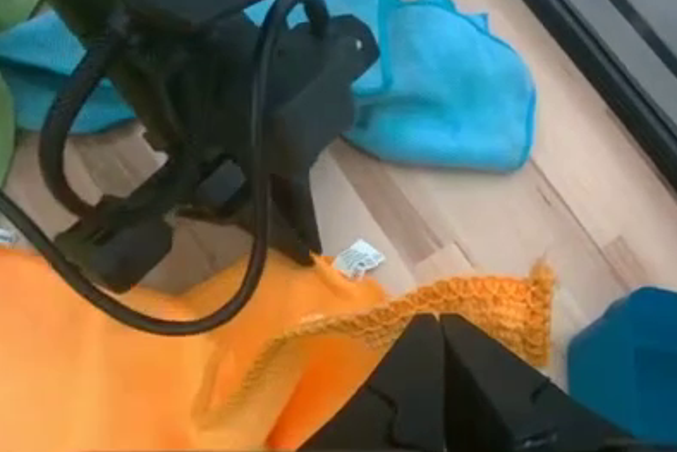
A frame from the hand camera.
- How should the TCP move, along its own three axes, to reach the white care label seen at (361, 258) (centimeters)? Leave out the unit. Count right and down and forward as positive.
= [-2.2, 7.4, 21.3]
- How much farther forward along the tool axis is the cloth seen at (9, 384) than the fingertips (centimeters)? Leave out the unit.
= 12.0
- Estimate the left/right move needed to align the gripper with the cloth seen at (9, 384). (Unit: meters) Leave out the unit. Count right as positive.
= -0.182
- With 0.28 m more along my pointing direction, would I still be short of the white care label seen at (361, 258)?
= No
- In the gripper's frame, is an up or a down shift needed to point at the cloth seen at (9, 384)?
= down
